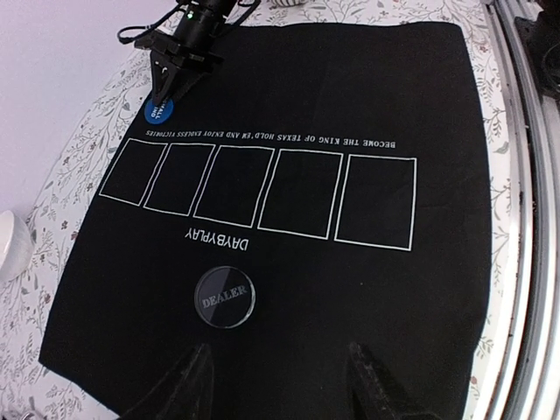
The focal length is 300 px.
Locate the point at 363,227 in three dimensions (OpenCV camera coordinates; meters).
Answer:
(0.079, 0.019, 0.268)

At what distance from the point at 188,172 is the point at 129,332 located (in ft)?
0.652

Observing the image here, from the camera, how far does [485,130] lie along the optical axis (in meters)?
0.275

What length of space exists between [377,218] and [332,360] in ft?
0.441

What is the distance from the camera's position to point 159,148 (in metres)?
0.378

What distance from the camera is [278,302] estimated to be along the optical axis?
25.9cm

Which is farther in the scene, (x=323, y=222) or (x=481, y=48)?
(x=481, y=48)

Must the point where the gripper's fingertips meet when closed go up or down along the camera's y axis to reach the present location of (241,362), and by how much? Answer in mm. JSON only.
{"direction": "down", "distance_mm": 89}

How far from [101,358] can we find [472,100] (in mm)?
526

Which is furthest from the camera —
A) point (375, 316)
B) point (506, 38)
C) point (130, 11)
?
point (130, 11)

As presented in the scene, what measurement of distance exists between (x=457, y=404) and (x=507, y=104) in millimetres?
336

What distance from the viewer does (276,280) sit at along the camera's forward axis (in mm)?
268

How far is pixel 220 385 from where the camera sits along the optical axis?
23.6 cm

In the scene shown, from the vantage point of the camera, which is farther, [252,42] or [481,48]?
[252,42]

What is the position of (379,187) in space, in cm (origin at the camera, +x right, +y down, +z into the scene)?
(9.9, -1.8, 28.0)

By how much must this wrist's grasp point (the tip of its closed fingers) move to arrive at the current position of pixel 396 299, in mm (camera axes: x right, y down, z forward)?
(101, 28, 139)

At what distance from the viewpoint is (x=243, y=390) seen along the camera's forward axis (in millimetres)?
230

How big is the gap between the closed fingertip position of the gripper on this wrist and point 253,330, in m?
0.172

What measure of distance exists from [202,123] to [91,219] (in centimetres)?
19.7

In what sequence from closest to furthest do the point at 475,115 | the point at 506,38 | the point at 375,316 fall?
1. the point at 375,316
2. the point at 475,115
3. the point at 506,38

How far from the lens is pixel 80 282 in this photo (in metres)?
0.309

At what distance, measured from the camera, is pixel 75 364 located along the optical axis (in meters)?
0.269

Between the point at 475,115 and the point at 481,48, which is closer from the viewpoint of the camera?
the point at 475,115

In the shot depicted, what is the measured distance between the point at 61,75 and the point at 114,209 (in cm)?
32.9

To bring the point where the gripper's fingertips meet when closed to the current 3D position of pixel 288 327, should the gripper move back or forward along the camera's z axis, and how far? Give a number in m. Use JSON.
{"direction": "forward", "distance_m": 0.153}

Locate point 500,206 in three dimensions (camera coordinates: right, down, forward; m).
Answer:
(0.221, 0.001, 0.238)

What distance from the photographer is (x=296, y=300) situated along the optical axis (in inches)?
10.06
